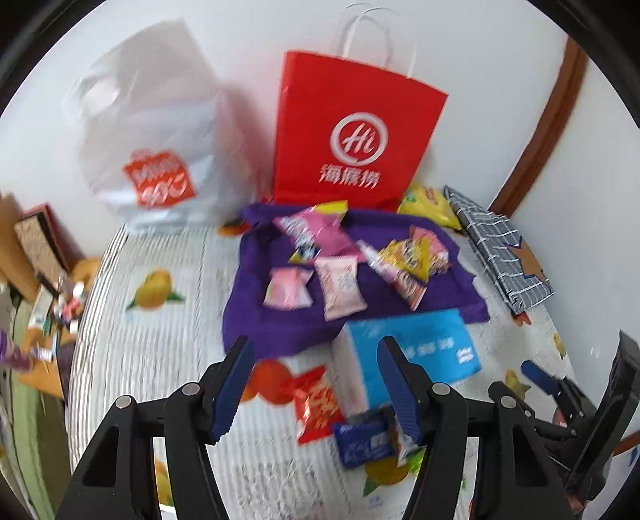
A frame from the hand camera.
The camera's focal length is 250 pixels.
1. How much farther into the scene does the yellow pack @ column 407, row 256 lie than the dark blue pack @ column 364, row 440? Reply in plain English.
By about 14.7 cm.
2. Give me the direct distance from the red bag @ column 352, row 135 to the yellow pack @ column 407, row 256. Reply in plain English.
Roughly 19.2 cm.
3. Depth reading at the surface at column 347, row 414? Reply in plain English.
The camera is 22.8 cm from the surface at column 347, row 414.
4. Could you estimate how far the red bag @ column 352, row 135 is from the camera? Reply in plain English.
The camera is 30.4 cm from the red bag @ column 352, row 135.
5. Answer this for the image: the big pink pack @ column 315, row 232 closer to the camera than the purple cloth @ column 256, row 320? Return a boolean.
false
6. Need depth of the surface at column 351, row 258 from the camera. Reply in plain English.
32.4 cm, roughly.
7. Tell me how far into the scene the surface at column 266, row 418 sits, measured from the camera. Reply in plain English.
About 21.1 cm from the camera.
